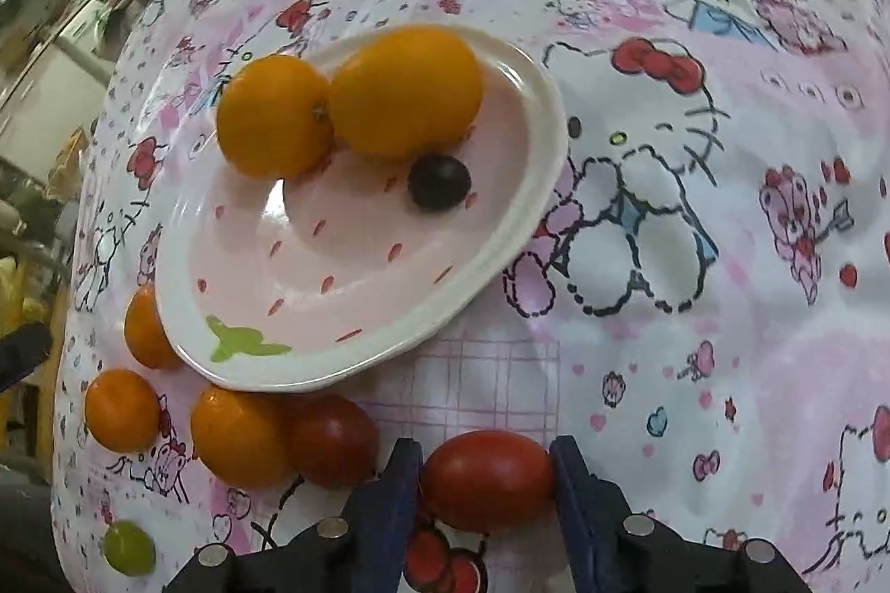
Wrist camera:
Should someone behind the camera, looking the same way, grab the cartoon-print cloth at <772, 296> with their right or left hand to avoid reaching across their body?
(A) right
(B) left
A
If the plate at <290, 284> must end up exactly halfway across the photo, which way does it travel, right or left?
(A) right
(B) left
A
